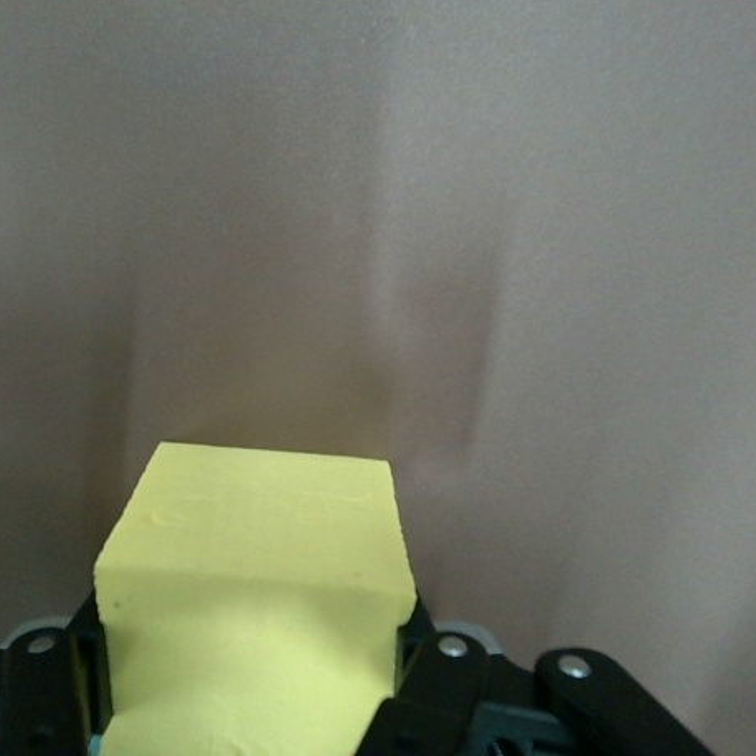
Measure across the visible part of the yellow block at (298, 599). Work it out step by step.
Real size: about 5.8 cm
Opposite edges: (98, 599), (413, 599)
Size in pixels = 413 - 98 = 315 px
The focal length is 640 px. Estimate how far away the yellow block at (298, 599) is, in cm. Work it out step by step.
Distance from the camera = focal length * real size / size in pixels = 640 * 5.8 / 315 = 11.8 cm
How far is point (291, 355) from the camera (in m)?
0.17
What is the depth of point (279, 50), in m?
0.14
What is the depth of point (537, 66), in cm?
14.2
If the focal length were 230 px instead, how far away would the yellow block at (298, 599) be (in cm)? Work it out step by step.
Distance from the camera = focal length * real size / size in pixels = 230 * 5.8 / 315 = 4.2 cm
